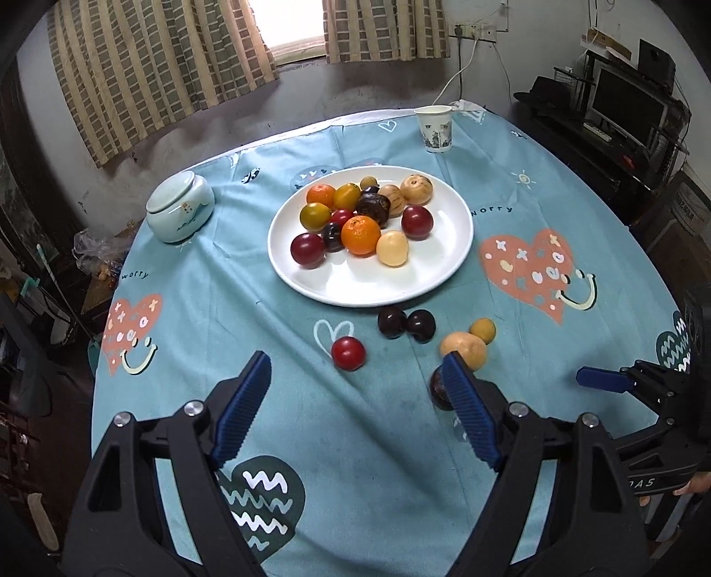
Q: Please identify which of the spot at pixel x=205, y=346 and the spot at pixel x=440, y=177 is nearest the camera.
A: the spot at pixel x=205, y=346
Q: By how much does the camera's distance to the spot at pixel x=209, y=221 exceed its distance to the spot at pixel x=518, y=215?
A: approximately 0.089 metres
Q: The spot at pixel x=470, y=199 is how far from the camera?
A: approximately 0.369 metres
